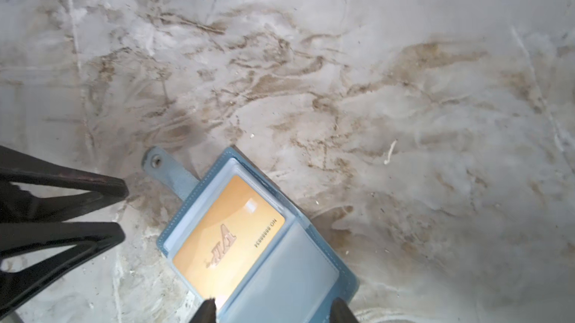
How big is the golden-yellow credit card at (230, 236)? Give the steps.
True size ≈ 8.4 cm
Edges: (194, 286), (261, 196)
Size in pixels = sqrt((261 - 194)^2 + (286 - 196)^2) = 112 px
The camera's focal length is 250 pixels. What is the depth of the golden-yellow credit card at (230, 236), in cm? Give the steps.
Distance from the camera = focal length * true size / size in pixels = 250 * 8.4 / 112 = 18.8 cm
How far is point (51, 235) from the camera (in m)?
0.119
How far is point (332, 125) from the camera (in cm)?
20.2
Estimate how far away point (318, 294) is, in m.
0.141
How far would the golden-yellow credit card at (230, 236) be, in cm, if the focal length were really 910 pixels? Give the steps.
Distance from the camera = focal length * true size / size in pixels = 910 * 8.4 / 112 = 68.2 cm
